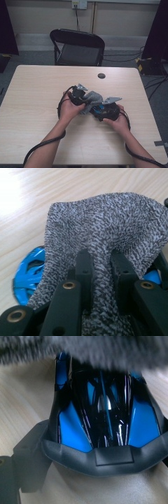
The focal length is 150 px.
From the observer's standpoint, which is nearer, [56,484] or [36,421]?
[56,484]

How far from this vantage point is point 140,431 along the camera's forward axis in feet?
0.223

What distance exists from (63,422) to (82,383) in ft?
0.079

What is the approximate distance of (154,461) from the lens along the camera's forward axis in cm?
6.0

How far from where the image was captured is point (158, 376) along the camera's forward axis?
13.5cm

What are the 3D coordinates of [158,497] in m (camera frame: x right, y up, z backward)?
(0.044, -0.046, -0.088)

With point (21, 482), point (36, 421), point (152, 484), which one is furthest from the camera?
point (36, 421)

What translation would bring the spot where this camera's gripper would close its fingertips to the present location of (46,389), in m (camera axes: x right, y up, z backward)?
(-0.047, 0.033, -0.023)

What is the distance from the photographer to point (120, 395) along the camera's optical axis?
0.077 metres

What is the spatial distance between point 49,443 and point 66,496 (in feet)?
0.145

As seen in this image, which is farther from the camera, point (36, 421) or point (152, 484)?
point (36, 421)

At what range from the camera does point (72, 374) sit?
0.086 meters

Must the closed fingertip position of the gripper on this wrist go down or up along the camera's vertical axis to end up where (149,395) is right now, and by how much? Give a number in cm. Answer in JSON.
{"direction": "up", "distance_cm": 1.9}

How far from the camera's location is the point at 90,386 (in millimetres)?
79

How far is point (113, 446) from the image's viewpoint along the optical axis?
0.063m

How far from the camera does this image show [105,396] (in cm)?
7.6

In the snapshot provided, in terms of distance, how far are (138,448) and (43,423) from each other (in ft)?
0.165

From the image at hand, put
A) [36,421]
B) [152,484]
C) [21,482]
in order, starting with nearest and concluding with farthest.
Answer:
[21,482]
[152,484]
[36,421]

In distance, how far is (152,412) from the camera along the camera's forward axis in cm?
7.3

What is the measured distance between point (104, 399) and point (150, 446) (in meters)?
0.031

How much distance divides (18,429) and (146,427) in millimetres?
92

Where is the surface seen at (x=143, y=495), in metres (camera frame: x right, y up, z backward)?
(0.035, -0.045, -0.089)

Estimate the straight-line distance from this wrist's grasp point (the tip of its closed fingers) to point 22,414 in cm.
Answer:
6.6

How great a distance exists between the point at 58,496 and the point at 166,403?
10.6cm

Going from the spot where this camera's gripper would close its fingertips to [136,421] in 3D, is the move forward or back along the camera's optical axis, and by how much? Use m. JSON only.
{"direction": "back", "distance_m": 0.041}

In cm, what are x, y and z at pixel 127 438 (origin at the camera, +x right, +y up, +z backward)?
(1.9, -0.8, -6.7)
